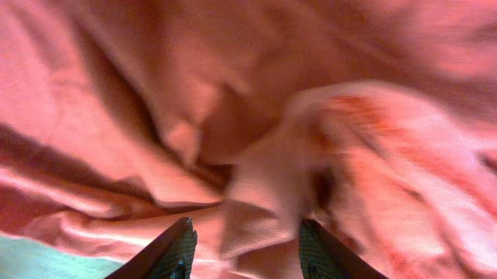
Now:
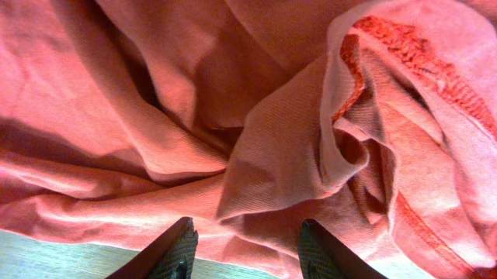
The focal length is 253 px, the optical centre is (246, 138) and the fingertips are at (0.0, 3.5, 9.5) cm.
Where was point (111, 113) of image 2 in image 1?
[126, 146]
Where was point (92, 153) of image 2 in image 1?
[109, 178]
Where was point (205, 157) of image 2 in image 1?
[202, 191]
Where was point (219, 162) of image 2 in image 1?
[214, 195]
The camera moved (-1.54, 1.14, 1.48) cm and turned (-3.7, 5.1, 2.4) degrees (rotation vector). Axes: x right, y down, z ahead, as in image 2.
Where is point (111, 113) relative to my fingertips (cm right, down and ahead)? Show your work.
Same point in image 1: (126, 146)
Lens distortion: small
Without the rotation = (126, 146) rotated by (3.7, -5.1, -2.4) degrees = (97, 135)
Shift in y = 135 - 113 = 22 px
Pixels from centre = 135 - 138 = -3 px
Depth = (focal length × move down - pixels from centre × move ahead) / shift = (253 × 1.14 - (-3) × 1.48) / 22 = (288.42 - (-4.44)) / 22 = 292.86 / 22 = 13.3 cm
Right of the camera = (x - centre x) × depth / focal length = (111 - 246) × 13.3 / 253 = -7.1 cm
Down from the camera = (y - centre y) × depth / focal length = (113 - 138) × 13.3 / 253 = -1.3 cm
Offset = (right, down, depth) - fingertips = (-7.1, -1.3, 13.3) - (0.0, 3.5, 9.5) = (-7.1, -4.8, 3.8) cm
Between the fingers? no
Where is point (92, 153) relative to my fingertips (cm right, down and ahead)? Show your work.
Same point in image 1: (109, 178)
Lens distortion: small
Without the rotation = (109, 178) rotated by (3.7, -5.1, -2.4) degrees = (81, 170)
Shift in y = 170 - 153 = 17 px
Pixels from centre = 170 - 138 = 32 px
Depth = (focal length × move down - pixels from centre × move ahead) / shift = (253 × 1.14 - 32 × 1.48) / 17 = (288.42 - 47.36) / 17 = 241.06 / 17 = 14.2 cm
Right of the camera = (x - centre x) × depth / focal length = (92 - 246) × 14.2 / 253 = -8.6 cm
Down from the camera = (y - centre y) × depth / focal length = (153 - 138) × 14.2 / 253 = 0.8 cm
Offset = (right, down, depth) - fingertips = (-8.6, 0.8, 14.2) - (0.0, 3.5, 9.5) = (-8.6, -2.7, 4.7) cm
Between the fingers? no
